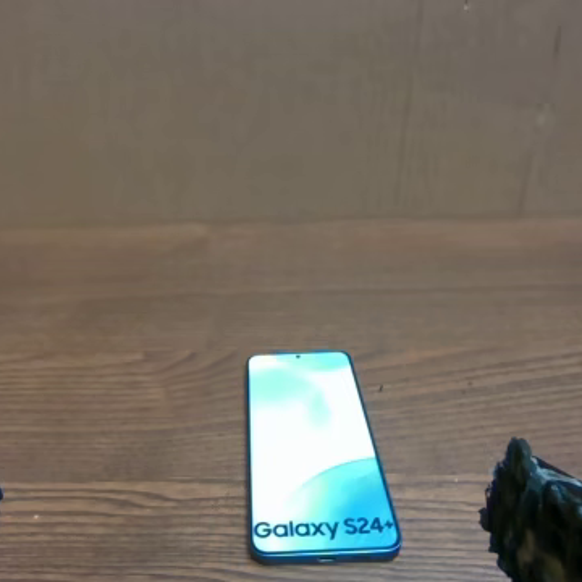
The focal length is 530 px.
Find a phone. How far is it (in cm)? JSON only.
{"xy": [320, 510], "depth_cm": 27.0}
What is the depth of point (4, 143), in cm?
57.5
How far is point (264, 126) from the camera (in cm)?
56.8
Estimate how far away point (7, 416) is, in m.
0.35
